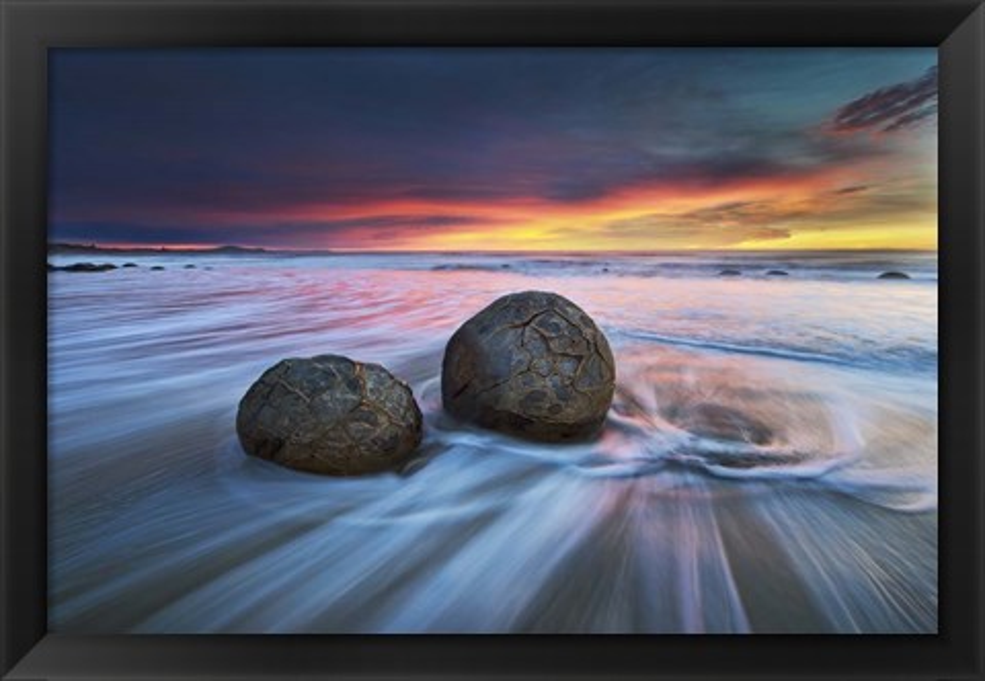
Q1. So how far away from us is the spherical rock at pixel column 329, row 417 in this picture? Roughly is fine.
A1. Roughly 446 cm.

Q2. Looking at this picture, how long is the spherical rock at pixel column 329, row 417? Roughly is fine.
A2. Somewhere around 140 cm.

